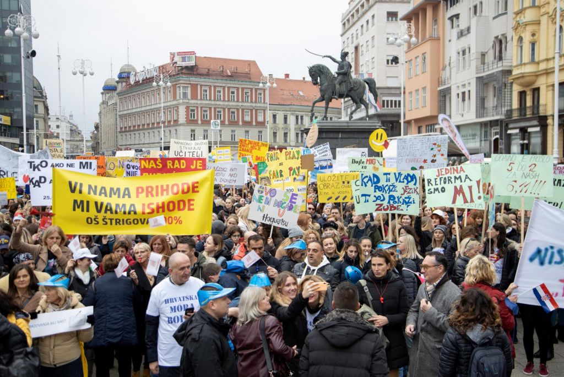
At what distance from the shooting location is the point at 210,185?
271 inches

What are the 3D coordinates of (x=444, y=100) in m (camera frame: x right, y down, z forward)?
(14.19, -7.68, 51.16)

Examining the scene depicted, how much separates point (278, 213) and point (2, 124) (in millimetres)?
80019

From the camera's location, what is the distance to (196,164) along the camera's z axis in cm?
1216

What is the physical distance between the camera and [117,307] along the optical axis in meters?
6.09

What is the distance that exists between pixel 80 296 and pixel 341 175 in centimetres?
838

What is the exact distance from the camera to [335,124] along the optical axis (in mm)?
29125

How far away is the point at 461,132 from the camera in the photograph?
47938 mm

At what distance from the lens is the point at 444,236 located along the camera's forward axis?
29.3ft

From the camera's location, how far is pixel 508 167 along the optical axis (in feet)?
29.8

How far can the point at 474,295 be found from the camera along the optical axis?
15.2 feet

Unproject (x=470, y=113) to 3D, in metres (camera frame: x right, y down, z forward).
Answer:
(14.50, -5.82, 45.25)

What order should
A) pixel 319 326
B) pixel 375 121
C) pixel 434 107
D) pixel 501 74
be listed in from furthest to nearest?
1. pixel 434 107
2. pixel 501 74
3. pixel 375 121
4. pixel 319 326

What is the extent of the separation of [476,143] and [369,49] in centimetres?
2929

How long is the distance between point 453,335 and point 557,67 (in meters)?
24.3

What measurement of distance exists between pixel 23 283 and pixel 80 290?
1.05 m

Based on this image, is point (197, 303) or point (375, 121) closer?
point (197, 303)

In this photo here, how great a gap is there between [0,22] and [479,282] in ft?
287

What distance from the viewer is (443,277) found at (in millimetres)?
5547

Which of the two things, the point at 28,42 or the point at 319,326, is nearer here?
the point at 319,326

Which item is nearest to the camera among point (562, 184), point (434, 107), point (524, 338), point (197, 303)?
point (197, 303)

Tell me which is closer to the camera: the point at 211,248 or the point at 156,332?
the point at 156,332

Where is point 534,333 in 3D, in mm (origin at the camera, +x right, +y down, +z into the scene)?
(3963, 2282, 9211)
